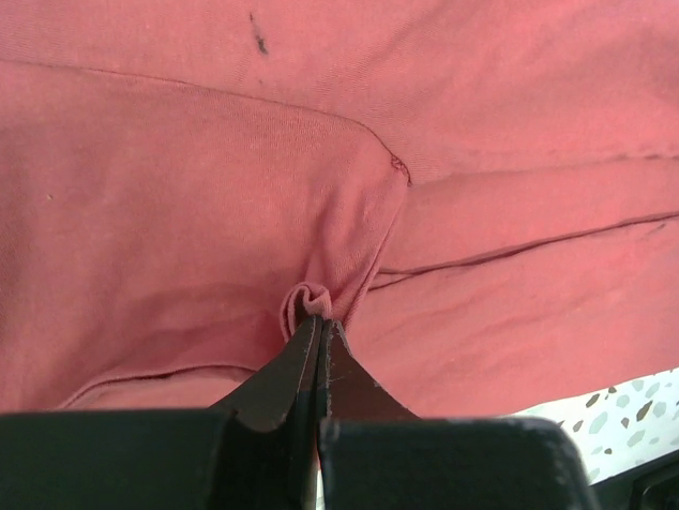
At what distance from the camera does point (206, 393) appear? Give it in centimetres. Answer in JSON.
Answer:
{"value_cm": 18.3}
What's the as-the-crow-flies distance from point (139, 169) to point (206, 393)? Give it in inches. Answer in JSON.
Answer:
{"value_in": 3.8}
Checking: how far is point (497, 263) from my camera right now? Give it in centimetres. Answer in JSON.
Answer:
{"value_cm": 23.0}
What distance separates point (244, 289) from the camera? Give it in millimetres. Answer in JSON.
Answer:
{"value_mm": 185}
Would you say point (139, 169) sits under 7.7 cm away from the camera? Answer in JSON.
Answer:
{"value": false}
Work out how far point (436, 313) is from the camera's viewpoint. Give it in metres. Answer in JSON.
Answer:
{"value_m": 0.229}
